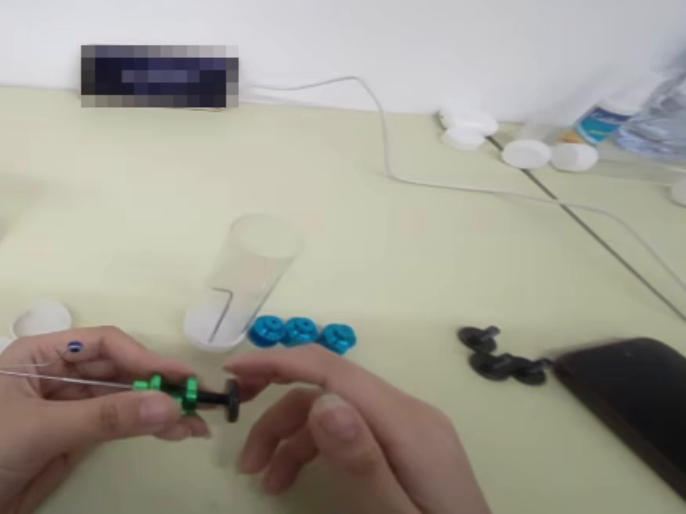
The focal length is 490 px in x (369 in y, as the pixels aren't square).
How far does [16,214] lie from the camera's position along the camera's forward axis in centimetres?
30.2

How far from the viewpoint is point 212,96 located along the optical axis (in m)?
0.452

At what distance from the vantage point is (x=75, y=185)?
335 mm

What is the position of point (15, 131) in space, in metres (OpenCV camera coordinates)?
(-0.261, -0.127, 0.348)

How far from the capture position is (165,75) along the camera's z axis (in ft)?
1.415

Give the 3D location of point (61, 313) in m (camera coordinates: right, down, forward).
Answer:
(-0.154, 0.052, 0.277)

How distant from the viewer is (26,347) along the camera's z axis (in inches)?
8.36

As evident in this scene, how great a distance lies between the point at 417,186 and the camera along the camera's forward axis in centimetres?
49.0

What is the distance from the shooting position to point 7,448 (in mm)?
183

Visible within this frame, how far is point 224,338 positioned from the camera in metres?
0.309

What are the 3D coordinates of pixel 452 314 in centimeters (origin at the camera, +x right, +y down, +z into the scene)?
(6.1, 4.3, 40.1)

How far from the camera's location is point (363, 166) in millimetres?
479
